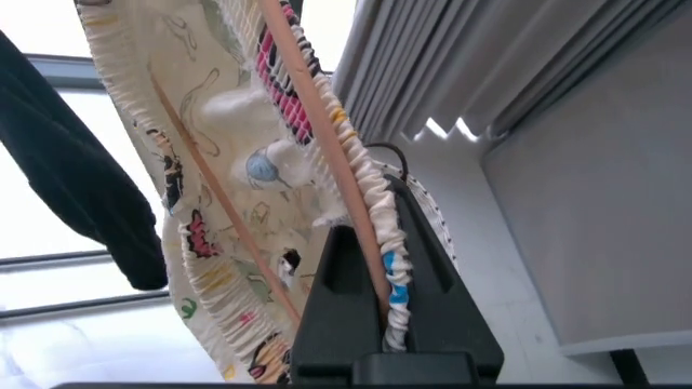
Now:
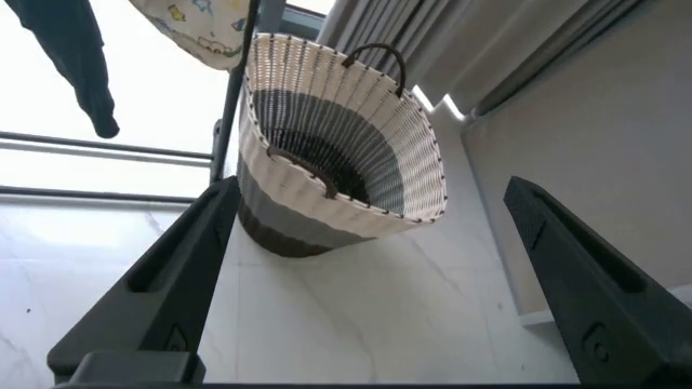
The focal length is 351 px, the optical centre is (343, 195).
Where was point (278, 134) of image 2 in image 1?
hidden
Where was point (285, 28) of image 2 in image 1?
hidden
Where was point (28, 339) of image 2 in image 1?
out of view
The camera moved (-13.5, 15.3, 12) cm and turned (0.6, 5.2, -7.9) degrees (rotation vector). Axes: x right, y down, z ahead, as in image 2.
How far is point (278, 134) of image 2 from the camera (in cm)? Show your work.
In image 1: hidden, so can't triangulate
Depth by eye ≈ 115.6 cm
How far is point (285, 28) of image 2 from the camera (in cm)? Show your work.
In image 1: hidden, so can't triangulate
Depth by eye ≈ 179.8 cm
